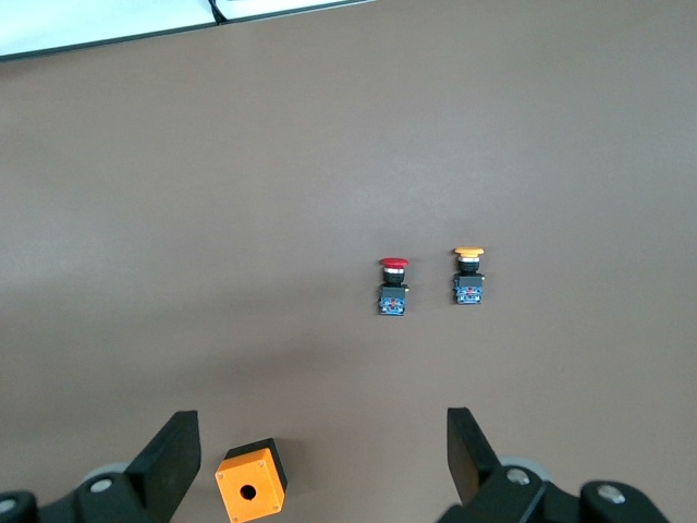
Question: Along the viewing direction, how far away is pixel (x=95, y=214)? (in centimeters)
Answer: ~60.4 centimeters

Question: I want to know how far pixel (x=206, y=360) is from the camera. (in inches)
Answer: ~24.3 inches

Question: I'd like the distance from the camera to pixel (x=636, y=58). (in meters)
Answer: ~0.580 meters

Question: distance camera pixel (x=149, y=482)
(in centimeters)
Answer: ~11.4 centimeters

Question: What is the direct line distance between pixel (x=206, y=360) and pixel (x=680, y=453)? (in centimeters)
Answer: ~71.6 centimeters

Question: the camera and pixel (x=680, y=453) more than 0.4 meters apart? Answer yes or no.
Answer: yes

